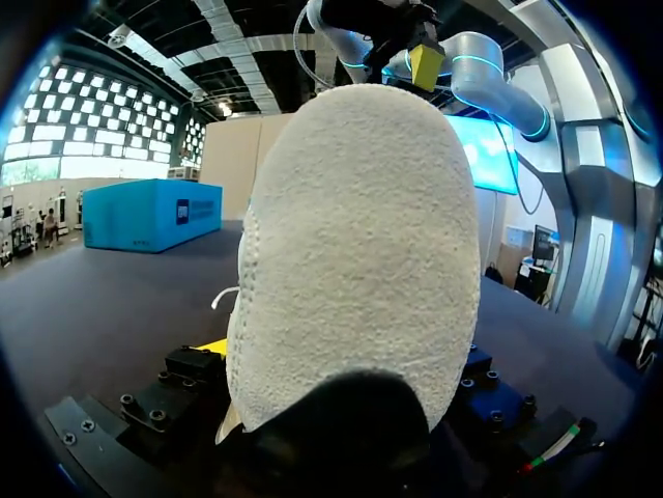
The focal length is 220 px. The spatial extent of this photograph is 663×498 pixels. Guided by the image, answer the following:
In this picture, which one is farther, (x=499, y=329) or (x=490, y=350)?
(x=499, y=329)

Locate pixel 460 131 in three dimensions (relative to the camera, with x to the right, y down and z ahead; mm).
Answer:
(1147, -1079, 1451)

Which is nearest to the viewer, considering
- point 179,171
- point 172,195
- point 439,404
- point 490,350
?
point 439,404

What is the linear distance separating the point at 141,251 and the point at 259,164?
2.214m

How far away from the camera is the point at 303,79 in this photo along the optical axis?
4339mm

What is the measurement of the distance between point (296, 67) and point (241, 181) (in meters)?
4.074

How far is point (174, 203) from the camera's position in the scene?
0.363 meters

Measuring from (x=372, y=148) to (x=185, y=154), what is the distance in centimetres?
730.0

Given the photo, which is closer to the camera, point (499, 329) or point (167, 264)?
point (499, 329)

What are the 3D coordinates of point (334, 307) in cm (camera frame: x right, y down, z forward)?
(0.1, 1.2, 4.8)

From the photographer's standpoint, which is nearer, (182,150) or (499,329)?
(499,329)

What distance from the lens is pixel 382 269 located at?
48 mm

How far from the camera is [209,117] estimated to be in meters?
5.337

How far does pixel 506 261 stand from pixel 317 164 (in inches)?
121.81

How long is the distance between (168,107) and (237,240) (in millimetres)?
7408

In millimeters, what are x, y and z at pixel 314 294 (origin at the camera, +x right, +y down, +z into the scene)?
(-3, 9, 48)

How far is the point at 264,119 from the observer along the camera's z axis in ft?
6.932

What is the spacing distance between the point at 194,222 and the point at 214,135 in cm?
247.8

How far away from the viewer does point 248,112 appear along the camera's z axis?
543.6 cm

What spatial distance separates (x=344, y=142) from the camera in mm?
51

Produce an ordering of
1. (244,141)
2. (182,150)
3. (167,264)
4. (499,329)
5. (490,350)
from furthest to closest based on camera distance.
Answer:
(182,150), (244,141), (167,264), (499,329), (490,350)

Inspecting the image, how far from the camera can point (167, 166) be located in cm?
477.3

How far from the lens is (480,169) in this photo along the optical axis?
4.693 ft
